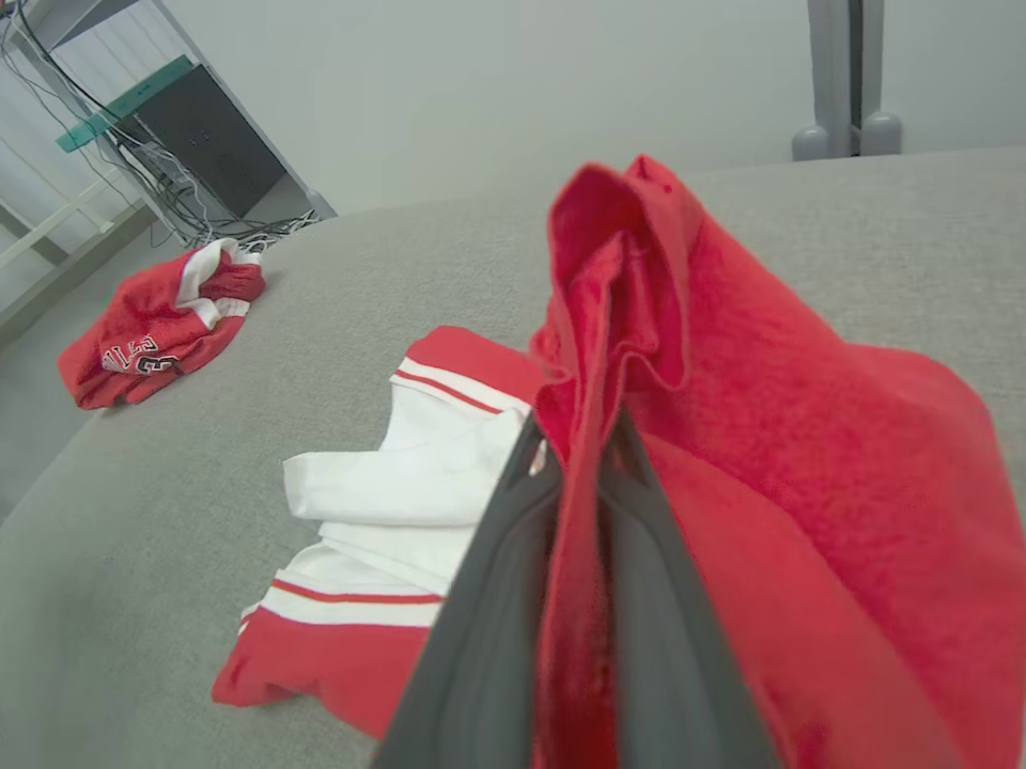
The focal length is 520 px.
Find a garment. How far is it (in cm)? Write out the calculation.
Position in the image: (172, 318)
Edge pixels: (136, 273), (192, 372)
Size in the image = √((192 - 136)² + (372 - 273)²) = 114 px
Real size ≈ 9.2 cm
Distance from the camera = focal length × real size / size in the image = 520 × 9.2 / 114 = 42.0 cm
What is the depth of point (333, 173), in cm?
100.2
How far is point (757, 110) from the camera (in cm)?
57.5
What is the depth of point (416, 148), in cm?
85.2
